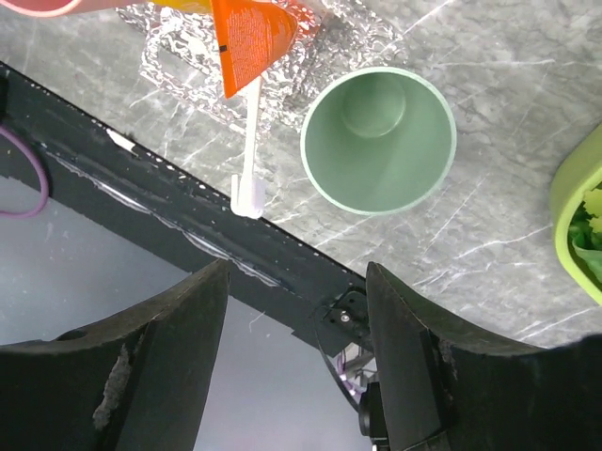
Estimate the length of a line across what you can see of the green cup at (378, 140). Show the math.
Real size: about 8.6 cm
Edges: (301, 140), (455, 140)
Apparent size = 455 - 301 = 154 px
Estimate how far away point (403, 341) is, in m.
0.086
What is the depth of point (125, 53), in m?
0.335
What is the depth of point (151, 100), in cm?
35.3
